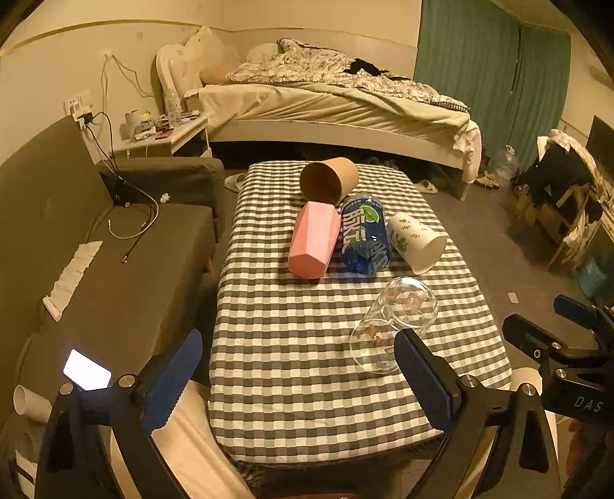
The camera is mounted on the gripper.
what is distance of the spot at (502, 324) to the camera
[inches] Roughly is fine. 33 inches.
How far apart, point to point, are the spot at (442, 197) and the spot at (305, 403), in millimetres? 1784 millimetres.
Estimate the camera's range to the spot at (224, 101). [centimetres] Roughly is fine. 121 centimetres.
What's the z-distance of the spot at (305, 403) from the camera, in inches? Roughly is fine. 8 inches.
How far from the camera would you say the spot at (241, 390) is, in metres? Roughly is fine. 0.21 metres.
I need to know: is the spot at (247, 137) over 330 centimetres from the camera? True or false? False.
